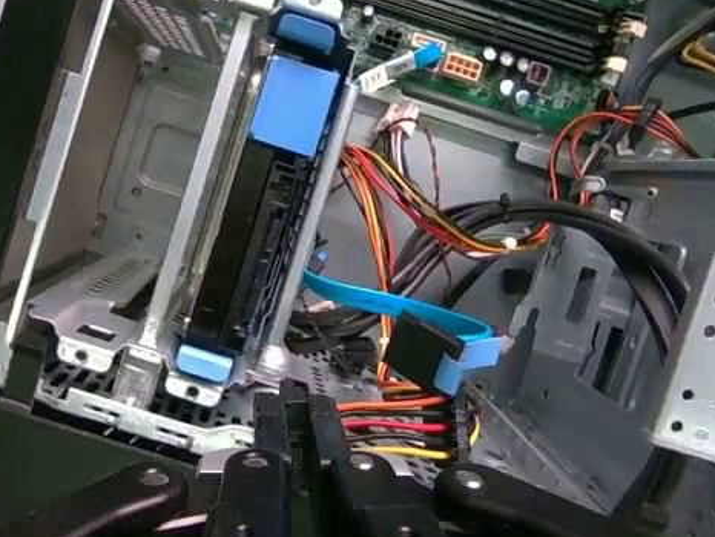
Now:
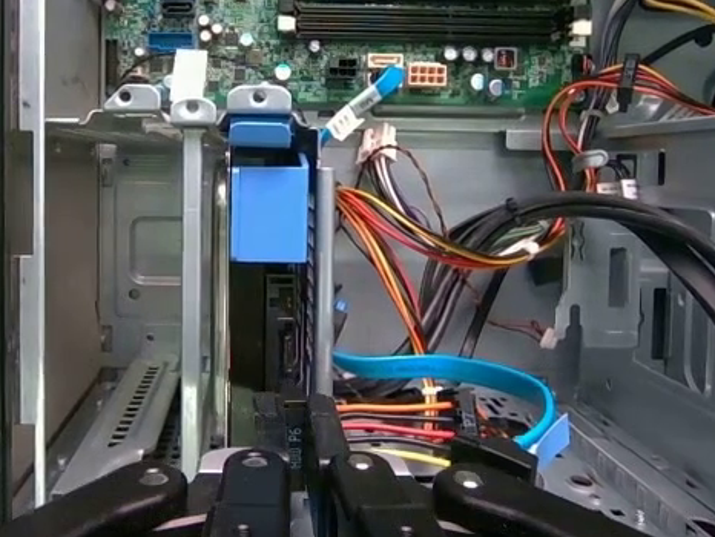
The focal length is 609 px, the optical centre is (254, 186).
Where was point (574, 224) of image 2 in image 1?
[556, 235]
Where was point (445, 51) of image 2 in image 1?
[485, 51]
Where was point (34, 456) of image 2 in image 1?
[28, 251]
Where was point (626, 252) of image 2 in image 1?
[596, 275]
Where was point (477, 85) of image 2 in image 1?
[506, 90]
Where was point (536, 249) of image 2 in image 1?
[514, 246]
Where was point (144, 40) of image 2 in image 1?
out of view
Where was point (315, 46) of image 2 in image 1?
[368, 11]
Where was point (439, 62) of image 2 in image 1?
[477, 58]
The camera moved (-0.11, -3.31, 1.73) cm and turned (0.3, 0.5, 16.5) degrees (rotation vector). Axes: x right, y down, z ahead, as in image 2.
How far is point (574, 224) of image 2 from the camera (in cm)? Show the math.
Same point in image 1: (556, 235)
Lens distortion: small
With the camera's turn undone = (556, 235) rotated by (-0.3, -0.5, -16.5) degrees = (551, 151)
Parallax in y = 151 − 224 = -73 px
Pixels from centre = 151 − 186 = -35 px
Depth = (focal length × move down − pixels from centre × move ahead) ÷ parallax = (609 × (-3.31) − (-35) × 1.73) ÷ (-73) = (-2015.79 − (-60.55)) ÷ (-73) = -1955.24 ÷ (-73) = 26.8 cm
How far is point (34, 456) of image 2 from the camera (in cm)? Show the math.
Same point in image 1: (28, 251)
Lens distortion: small
With the camera's turn undone = (28, 251) rotated by (-0.3, -0.5, -16.5) degrees = (50, 317)
Parallax in y = 317 − 456 = -139 px
Pixels from centre = 317 − 186 = 131 px
Depth = (focal length × move down − pixels from centre × move ahead) ÷ parallax = (609 × (-3.31) − 131 × 1.73) ÷ (-139) = (-2015.79 − 226.63) ÷ (-139) = -2242.42 ÷ (-139) = 16.1 cm
